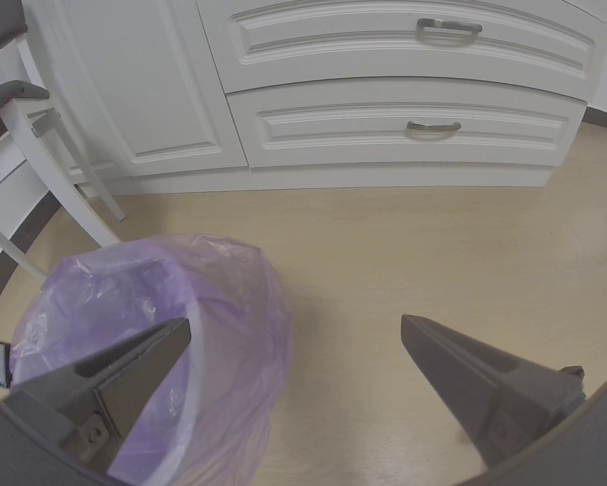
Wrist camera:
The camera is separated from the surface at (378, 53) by 28.1 centimeters.
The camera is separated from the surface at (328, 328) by 36.4 centimeters.
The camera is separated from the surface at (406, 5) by 21.3 centimeters.
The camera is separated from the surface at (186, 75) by 33.4 centimeters.
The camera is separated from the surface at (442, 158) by 43.1 centimeters.
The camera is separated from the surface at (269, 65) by 31.6 centimeters.
